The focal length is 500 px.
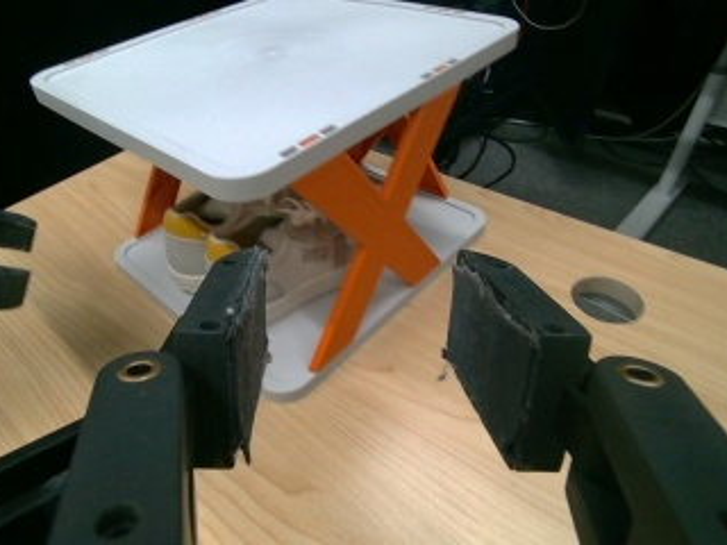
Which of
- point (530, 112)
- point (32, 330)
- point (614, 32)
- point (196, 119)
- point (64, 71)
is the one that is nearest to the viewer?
point (196, 119)

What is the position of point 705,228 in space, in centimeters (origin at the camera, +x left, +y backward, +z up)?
(-94.3, -144.9, 12.3)

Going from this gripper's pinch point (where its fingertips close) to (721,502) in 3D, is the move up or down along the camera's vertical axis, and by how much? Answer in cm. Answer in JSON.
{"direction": "down", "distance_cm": 1.6}

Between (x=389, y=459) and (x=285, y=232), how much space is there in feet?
0.536

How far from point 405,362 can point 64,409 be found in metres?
0.238

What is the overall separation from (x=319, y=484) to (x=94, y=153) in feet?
2.797

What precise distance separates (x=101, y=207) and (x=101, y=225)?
0.037m

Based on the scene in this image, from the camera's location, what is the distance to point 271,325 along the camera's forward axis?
36.2cm

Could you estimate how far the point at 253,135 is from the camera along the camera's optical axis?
241 millimetres

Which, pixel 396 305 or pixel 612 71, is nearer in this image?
pixel 396 305

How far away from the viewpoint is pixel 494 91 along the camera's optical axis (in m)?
1.797

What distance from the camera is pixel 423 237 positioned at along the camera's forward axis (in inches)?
17.07

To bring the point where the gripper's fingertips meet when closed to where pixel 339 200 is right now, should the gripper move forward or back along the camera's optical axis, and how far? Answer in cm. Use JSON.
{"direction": "forward", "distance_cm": 15.7}

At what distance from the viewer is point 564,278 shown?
1.331 ft

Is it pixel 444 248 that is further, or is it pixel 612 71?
pixel 612 71

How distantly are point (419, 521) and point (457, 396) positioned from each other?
0.084 meters

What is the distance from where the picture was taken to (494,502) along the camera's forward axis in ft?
0.906

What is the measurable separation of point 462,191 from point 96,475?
479 millimetres

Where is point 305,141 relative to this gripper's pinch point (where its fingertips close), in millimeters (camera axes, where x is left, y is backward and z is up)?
(26, -119, 68)

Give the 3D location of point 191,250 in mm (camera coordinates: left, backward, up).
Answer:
(128, -359, 16)

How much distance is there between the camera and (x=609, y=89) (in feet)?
5.916

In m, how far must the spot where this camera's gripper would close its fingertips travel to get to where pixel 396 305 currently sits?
0.265

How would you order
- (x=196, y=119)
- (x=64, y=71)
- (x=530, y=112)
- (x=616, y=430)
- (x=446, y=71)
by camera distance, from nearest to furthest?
(x=616, y=430), (x=196, y=119), (x=446, y=71), (x=64, y=71), (x=530, y=112)

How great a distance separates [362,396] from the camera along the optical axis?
32.8cm

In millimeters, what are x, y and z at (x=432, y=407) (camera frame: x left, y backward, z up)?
(-44, -321, -86)

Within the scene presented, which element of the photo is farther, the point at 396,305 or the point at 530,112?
the point at 530,112

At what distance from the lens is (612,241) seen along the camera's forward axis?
0.437 metres
